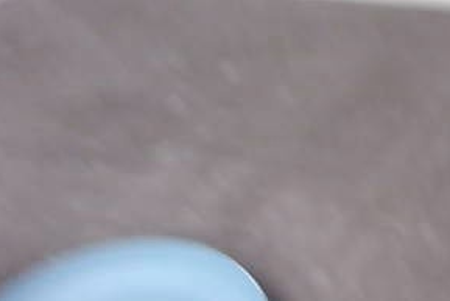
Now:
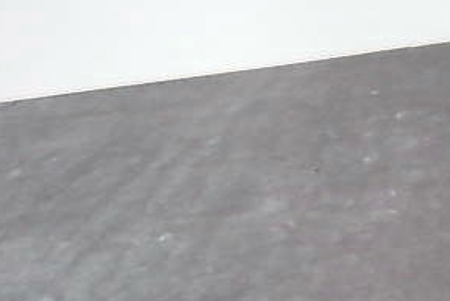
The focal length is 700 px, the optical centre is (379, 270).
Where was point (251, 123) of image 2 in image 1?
out of view
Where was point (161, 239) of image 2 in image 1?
[424, 232]
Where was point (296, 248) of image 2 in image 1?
out of view
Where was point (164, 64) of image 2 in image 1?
out of view
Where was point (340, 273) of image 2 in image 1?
out of view
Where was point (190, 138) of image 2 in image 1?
out of view
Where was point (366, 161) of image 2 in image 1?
out of view
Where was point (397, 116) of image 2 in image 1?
out of view
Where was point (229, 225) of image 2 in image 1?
out of view
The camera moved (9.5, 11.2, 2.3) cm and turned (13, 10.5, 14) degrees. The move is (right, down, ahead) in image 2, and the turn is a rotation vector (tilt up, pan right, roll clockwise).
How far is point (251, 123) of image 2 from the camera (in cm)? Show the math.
Same point in image 1: out of view, so can't triangulate
Estimated depth ≈ 63.9 cm
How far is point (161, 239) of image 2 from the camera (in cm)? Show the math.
Same point in image 1: (424, 232)
Lens distortion: small
Corrected for the turn = (424, 232) rotated by (-13, -10.5, -14) degrees = (305, 397)
Disparity in y = 397 − 239 = 158 px
Pixels from centre = 397 − 270 = 127 px
Depth = (focal length × move down − pixels from centre × move ahead) ÷ disparity = (700 × 11.2 − 127 × 2.3) ÷ 158 = (7840 − 292.1) ÷ 158 = 7547.9 ÷ 158 = 47.8 cm
